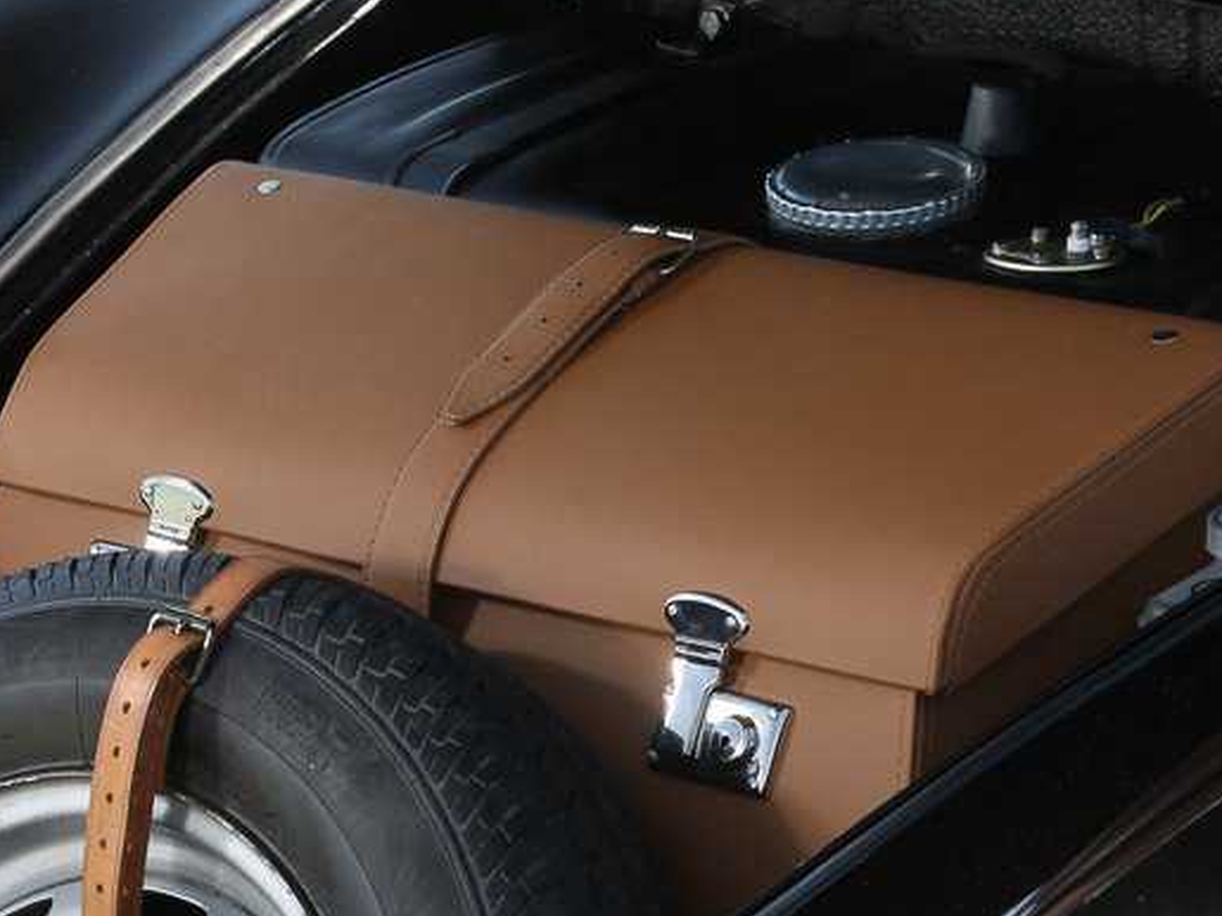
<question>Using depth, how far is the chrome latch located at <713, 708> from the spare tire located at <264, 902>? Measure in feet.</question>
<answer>0.9 ft.</answer>
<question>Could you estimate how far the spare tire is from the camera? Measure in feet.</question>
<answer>8.0 ft.</answer>
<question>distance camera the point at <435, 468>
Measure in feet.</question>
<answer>8.4 ft.</answer>
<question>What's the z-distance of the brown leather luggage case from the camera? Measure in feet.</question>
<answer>8.3 ft.</answer>
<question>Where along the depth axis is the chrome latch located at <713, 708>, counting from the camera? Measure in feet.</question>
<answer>8.1 ft.</answer>
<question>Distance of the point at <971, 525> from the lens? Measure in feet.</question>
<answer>7.9 ft.</answer>
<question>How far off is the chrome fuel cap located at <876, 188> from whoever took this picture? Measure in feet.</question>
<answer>9.4 ft.</answer>
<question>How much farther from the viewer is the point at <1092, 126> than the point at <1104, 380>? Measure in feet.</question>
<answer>1.5 ft.</answer>
